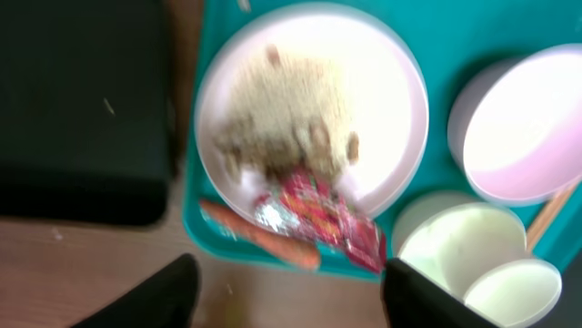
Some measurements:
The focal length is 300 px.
The white bowl seen at (516, 114) vs. the wrapper: which is farther from the gripper fingertips? The white bowl
The teal tray seen at (461, 35) stays where it is. Does the wrapper need to move up or down in the image to get there? Up
To get to the teal tray seen at (461, 35), must the wrapper move right or left in the picture? Right
Would the fingertips move past the teal tray seen at (461, 35) with the gripper advancing 0.36 m? Yes
